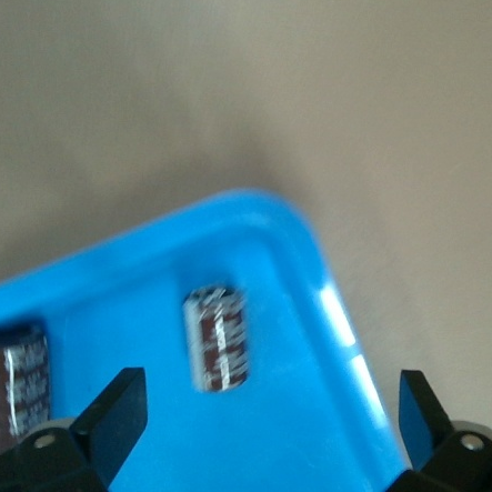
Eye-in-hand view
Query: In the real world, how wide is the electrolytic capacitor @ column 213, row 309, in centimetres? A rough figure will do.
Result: 3
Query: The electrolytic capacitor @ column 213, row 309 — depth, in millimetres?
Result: 209
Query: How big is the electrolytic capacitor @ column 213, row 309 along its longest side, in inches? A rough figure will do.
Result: 2
